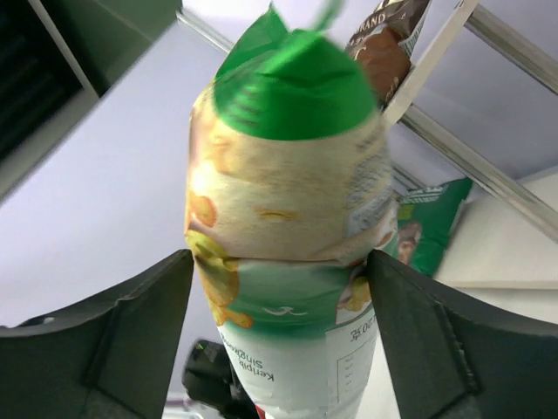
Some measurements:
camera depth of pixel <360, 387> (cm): 19
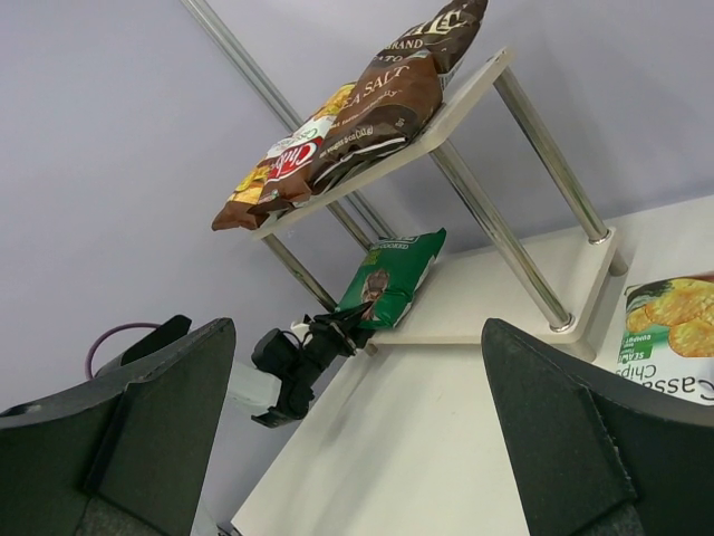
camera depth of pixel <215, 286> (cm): 87
